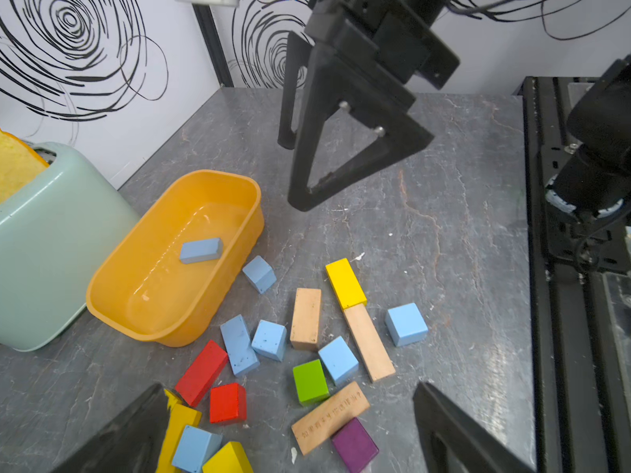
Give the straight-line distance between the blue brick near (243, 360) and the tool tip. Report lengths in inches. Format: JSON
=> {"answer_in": 8.8}
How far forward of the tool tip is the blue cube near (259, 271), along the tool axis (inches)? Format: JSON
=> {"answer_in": 8.8}
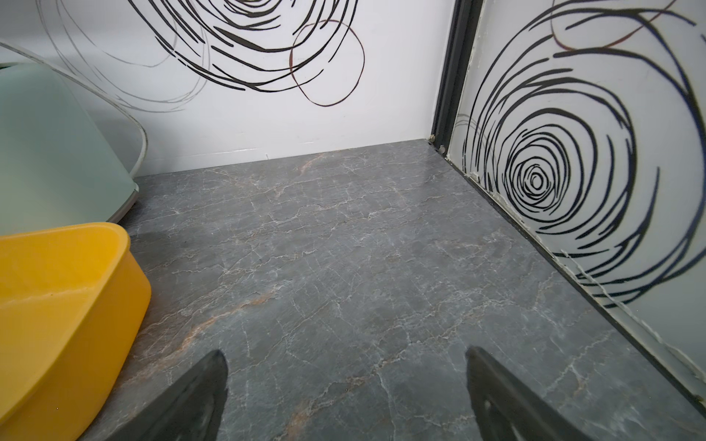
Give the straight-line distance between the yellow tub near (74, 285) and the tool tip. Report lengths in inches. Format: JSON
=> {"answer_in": 11.8}
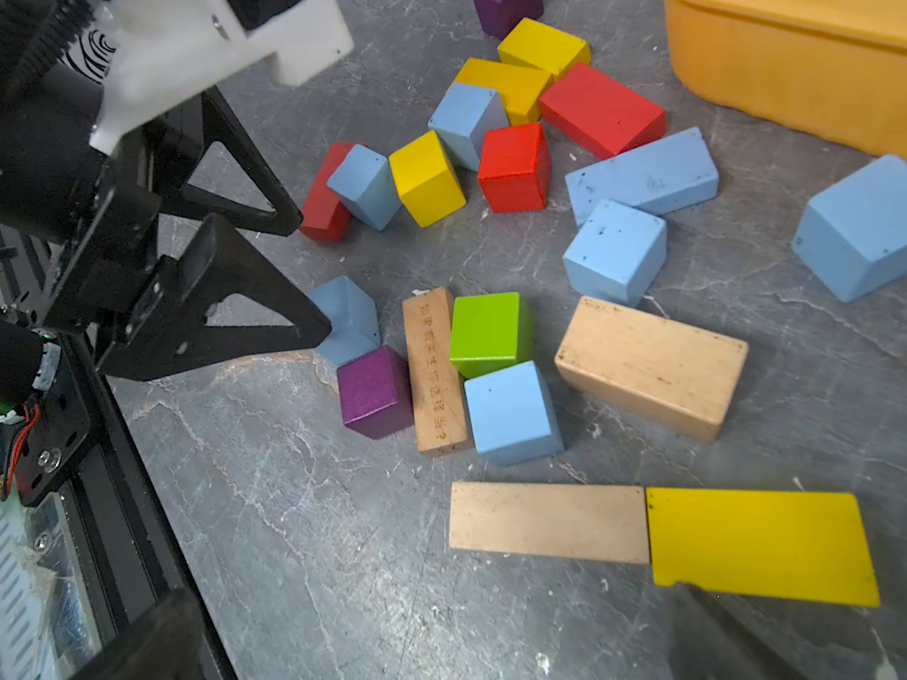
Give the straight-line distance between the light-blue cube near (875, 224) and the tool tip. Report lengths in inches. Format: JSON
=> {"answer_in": 7.2}
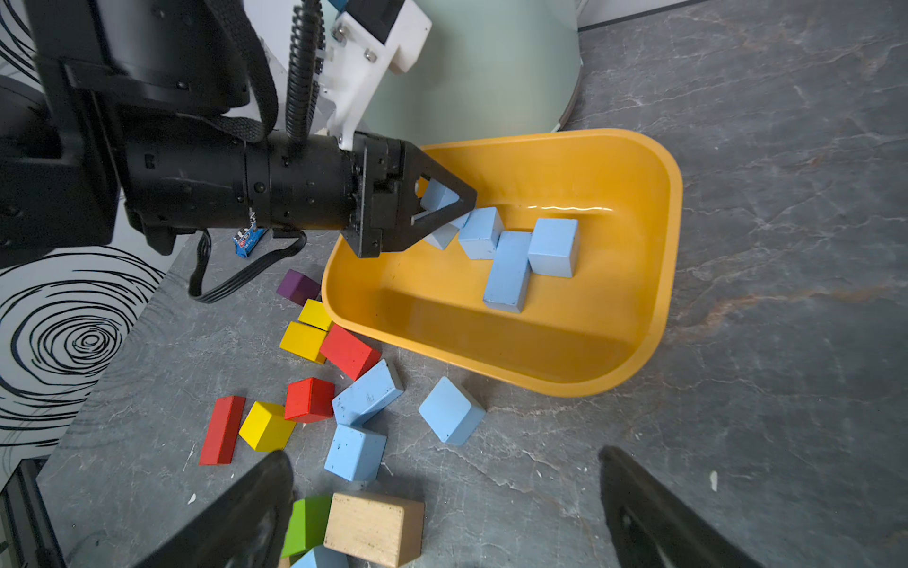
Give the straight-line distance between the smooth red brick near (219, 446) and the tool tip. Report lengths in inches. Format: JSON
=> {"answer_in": 12.9}
